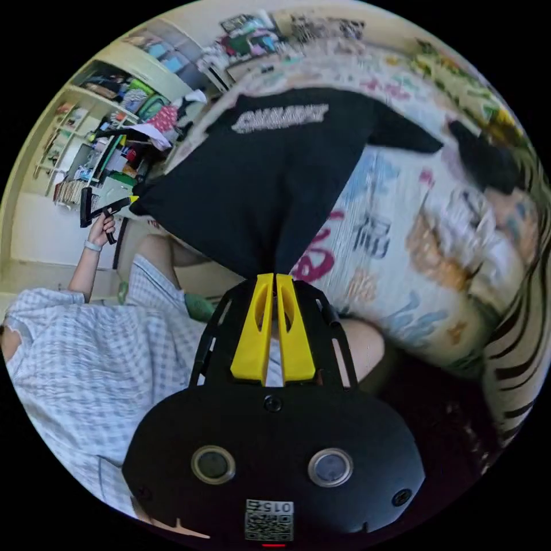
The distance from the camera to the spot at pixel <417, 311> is 236 mm.
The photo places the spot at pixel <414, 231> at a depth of 244 mm.
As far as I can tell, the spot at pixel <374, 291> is 267 mm from the camera.
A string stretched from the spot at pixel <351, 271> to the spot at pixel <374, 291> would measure 58 mm.
